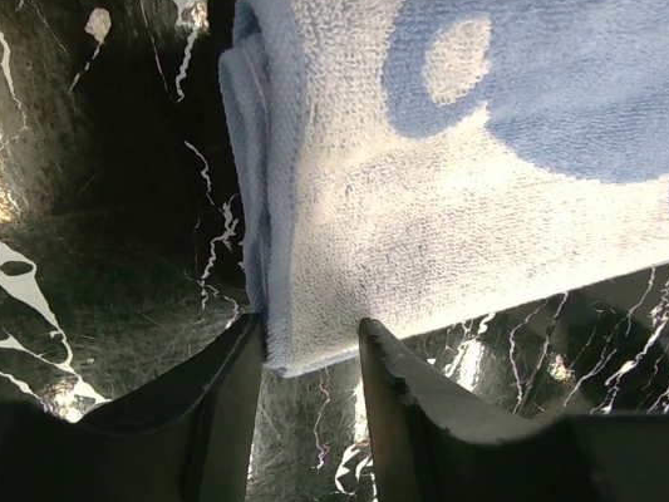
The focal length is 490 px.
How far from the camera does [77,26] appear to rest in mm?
107

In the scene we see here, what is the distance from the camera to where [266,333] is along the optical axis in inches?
5.68

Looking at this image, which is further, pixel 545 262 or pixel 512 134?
pixel 545 262

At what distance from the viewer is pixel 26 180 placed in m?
0.117

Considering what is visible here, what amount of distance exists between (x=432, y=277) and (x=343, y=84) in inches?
2.89

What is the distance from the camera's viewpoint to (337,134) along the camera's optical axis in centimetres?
11.5

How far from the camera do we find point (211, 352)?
0.355 ft

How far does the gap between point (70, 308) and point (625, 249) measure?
19.3 centimetres

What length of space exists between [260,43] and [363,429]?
6.74 inches

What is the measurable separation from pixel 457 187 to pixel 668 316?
8.21 inches

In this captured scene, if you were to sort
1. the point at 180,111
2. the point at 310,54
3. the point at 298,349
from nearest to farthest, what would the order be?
the point at 310,54 → the point at 180,111 → the point at 298,349

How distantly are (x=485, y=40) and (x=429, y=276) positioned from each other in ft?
0.231

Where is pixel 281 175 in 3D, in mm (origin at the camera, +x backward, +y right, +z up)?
(-118, -13, 18)

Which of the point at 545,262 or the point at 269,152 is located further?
the point at 545,262

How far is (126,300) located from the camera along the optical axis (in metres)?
0.143

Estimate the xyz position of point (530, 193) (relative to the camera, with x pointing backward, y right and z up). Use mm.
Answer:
(-158, 62, 18)

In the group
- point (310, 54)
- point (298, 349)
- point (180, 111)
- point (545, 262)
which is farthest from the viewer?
point (545, 262)

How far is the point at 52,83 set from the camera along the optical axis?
0.362 feet

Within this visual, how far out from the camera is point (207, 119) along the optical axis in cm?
12.8

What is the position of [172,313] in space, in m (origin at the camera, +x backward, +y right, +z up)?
(-0.151, -0.051, -0.020)

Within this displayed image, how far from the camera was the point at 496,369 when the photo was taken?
0.236m

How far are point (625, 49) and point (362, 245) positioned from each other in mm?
88

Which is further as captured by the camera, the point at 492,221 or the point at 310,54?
the point at 492,221
